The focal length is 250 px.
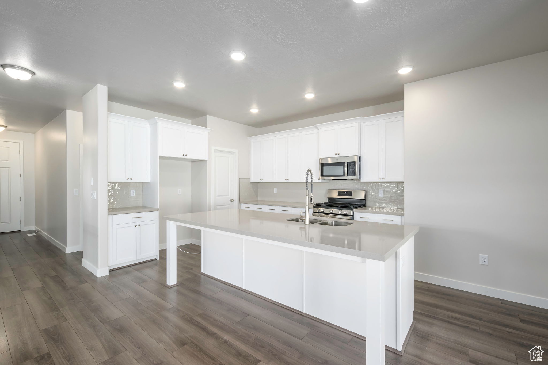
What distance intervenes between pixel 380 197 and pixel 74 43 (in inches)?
174

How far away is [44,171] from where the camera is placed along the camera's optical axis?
232 inches

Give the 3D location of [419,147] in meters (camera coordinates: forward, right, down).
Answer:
(3.25, 1.86, -0.44)

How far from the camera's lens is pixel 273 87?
3498 mm

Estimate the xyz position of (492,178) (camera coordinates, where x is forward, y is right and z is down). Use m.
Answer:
(2.81, 2.42, -0.04)

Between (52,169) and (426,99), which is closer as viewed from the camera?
(426,99)

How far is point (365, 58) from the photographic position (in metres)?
2.66

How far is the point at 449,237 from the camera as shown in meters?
3.08

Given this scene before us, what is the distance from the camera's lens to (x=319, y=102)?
13.7ft

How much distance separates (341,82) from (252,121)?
260 centimetres

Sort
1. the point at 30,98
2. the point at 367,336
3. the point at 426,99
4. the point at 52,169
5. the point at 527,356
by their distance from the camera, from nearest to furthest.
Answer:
the point at 367,336
the point at 527,356
the point at 426,99
the point at 30,98
the point at 52,169

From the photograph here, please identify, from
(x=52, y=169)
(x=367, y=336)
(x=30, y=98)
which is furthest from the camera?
(x=52, y=169)

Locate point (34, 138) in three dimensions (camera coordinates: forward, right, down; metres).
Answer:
(6.55, -6.17, -1.13)

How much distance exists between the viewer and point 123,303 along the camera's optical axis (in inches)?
105

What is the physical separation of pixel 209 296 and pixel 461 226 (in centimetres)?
302

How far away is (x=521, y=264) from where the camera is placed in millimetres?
2676

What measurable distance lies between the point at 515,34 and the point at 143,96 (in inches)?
174

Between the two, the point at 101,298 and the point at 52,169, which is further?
the point at 52,169

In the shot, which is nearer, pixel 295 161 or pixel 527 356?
pixel 527 356

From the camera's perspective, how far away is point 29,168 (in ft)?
21.3

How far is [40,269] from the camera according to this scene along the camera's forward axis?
3736 mm

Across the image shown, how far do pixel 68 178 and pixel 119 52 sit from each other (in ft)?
10.8

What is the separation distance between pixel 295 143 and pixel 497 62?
10.2 ft
